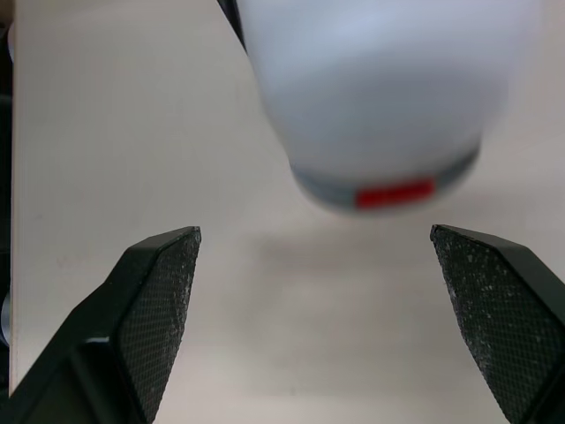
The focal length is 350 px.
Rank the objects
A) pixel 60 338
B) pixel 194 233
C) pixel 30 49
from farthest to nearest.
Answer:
pixel 30 49, pixel 194 233, pixel 60 338

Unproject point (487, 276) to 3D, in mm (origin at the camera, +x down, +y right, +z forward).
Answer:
(14, 44, 73)

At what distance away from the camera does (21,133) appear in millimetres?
200

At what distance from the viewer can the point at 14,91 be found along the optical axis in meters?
0.205

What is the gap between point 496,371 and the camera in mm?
70

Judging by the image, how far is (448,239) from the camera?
0.297ft

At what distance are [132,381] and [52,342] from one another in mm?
14

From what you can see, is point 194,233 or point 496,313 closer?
point 496,313

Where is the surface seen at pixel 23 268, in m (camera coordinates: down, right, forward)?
(0.031, -0.143, 0.188)

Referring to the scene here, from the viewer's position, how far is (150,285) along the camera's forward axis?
66 mm

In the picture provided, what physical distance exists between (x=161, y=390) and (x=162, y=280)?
0.075ft

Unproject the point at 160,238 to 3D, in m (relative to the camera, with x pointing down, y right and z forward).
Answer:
(0.006, -0.030, 0.082)

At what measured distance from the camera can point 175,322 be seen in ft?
0.260

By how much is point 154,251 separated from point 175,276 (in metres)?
0.011

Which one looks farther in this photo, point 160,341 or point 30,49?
point 30,49

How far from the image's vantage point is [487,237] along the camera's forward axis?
8.2cm

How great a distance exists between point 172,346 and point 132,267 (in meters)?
0.022

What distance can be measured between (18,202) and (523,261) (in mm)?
235

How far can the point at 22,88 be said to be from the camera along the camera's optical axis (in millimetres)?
205

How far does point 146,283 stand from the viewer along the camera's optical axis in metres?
0.064

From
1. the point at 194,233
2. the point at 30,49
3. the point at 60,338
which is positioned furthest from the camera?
the point at 30,49
